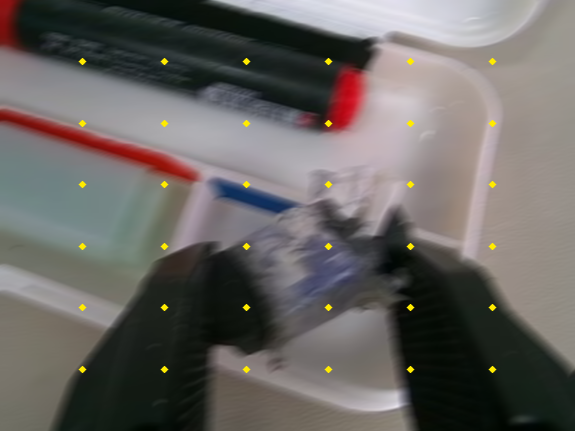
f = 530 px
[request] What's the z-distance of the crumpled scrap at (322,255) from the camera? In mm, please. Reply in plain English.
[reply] About 84mm from the camera.
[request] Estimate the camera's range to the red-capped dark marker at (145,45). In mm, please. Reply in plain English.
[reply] About 134mm.
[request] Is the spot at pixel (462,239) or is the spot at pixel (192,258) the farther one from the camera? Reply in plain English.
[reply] Probably the spot at pixel (462,239).
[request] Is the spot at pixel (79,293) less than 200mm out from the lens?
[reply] Yes.
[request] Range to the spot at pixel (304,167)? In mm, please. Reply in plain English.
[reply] I'd estimate 138mm.
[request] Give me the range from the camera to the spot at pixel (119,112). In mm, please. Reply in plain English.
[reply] Approximately 143mm.
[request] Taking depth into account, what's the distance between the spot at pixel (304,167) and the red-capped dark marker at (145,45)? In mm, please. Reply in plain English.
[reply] My estimate is 52mm.
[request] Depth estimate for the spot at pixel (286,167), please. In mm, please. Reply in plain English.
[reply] Maybe 138mm.
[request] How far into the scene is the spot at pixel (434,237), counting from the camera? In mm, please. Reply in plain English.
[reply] Estimated at 129mm.
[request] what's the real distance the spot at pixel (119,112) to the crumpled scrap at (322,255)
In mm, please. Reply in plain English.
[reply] Around 85mm, point to point.
